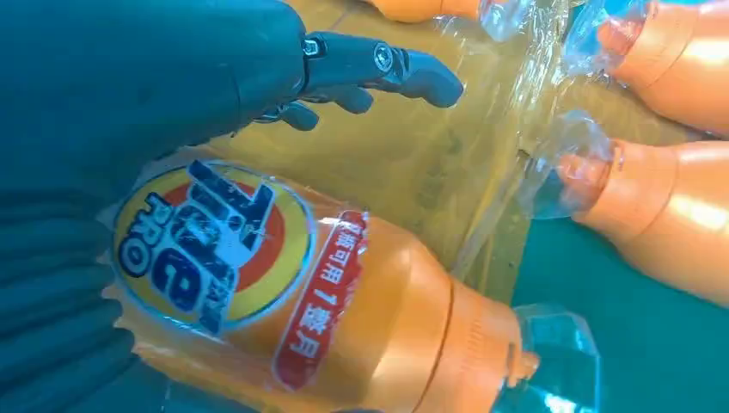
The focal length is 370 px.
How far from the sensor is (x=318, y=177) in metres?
0.202

